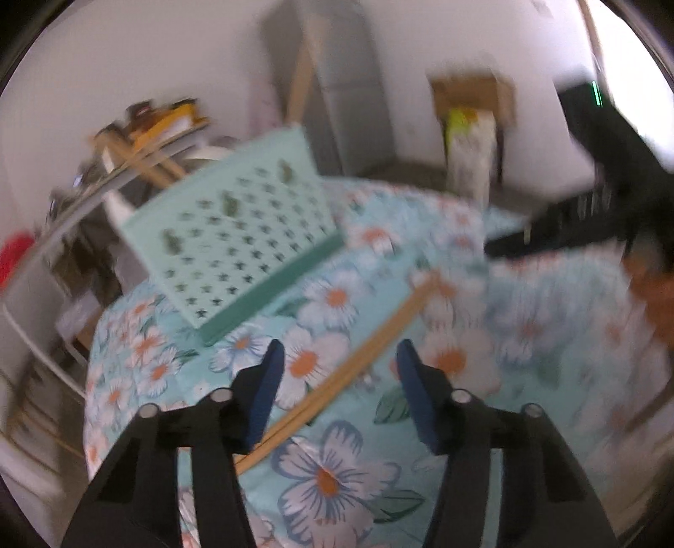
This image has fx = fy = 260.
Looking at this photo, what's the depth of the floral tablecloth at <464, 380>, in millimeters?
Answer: 135 mm
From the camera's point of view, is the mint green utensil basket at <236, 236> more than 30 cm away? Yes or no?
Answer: No
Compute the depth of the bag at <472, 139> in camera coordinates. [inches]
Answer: 41.2 in
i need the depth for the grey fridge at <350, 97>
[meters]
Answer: 1.494 m
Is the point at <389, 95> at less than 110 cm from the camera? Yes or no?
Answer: No
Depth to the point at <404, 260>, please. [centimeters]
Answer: 23.1 cm
